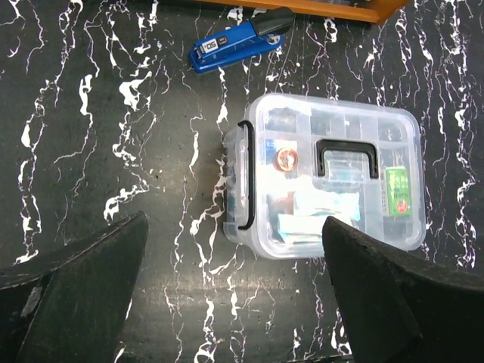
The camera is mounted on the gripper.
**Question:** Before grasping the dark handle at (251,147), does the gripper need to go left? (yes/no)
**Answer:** No

